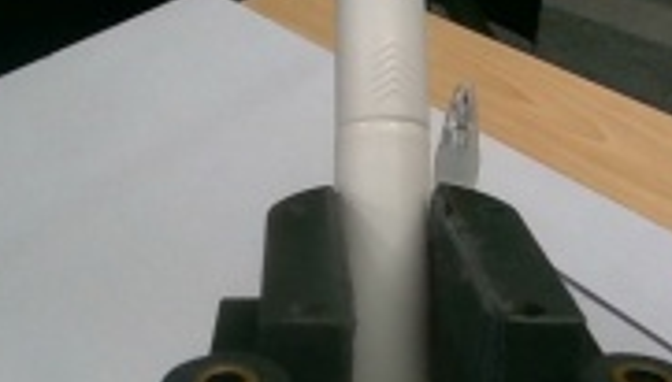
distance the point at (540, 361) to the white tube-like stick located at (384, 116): 3.8 cm
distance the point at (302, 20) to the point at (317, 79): 11.1 cm
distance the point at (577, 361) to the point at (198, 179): 33.6 cm
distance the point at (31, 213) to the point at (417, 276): 33.1 cm
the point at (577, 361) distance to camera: 7.3 cm
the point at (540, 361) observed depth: 7.3 cm
